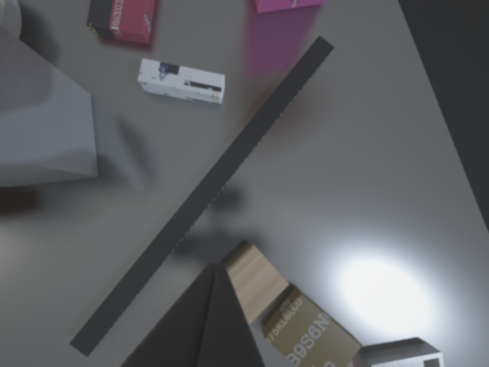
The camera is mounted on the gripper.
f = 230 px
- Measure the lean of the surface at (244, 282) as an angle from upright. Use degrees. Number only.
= 90
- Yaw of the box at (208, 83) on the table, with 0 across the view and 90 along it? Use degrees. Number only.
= 10
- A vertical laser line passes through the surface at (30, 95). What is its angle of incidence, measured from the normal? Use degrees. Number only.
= 90
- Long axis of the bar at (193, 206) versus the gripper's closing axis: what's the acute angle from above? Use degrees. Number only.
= 53
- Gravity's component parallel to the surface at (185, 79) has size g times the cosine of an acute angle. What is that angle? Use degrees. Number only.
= 90
